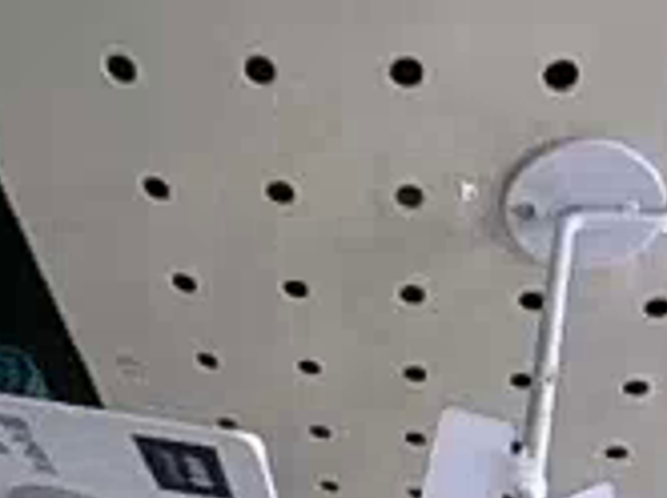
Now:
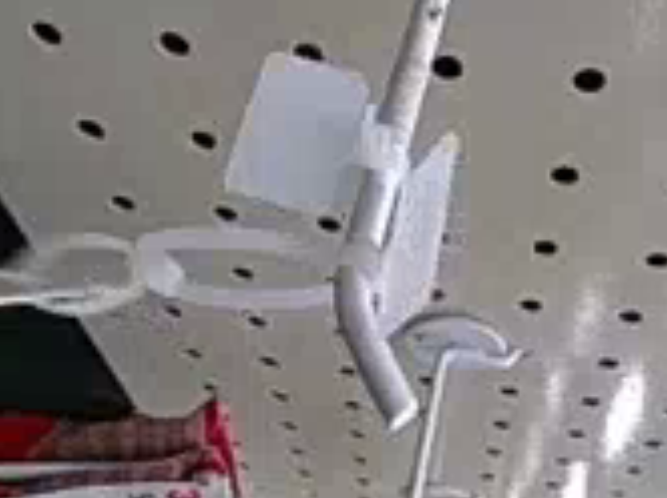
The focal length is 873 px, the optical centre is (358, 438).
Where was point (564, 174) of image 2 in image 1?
[616, 452]
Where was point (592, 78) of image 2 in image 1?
[639, 386]
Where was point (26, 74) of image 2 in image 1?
[188, 389]
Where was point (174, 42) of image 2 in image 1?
[309, 366]
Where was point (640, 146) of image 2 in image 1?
out of view
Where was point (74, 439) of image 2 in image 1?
out of view
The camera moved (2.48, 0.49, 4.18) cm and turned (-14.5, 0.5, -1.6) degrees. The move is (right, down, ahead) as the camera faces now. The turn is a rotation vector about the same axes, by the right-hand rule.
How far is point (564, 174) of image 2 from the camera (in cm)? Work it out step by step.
Match in image 1: (616, 452)
Lens distortion: small
With the camera's turn undone = (616, 452) rotated by (14.5, -0.5, 1.6) degrees = (617, 235)
Disparity in y = 235 - 174 = 61 px
Pixels from centre = 235 - 438 = -203 px
Depth = (focal length × move down - pixels from centre × move ahead) / disparity = (873 × 0.49 - (-203) × 4.18) / 61 = (427.77 - (-848.54)) / 61 = 1276.31 / 61 = 20.9 cm
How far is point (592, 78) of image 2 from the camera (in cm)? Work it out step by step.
Match in image 1: (639, 386)
Lens distortion: small
With the camera's turn undone = (639, 386) rotated by (14.5, -0.5, 1.6) degrees = (648, 165)
Disparity in y = 165 - 78 = 87 px
Pixels from centre = 165 - 438 = -273 px
Depth = (focal length × move down - pixels from centre × move ahead) / disparity = (873 × 0.49 - (-273) × 4.18) / 87 = (427.77 - (-1141.14)) / 87 = 1568.91 / 87 = 18.0 cm
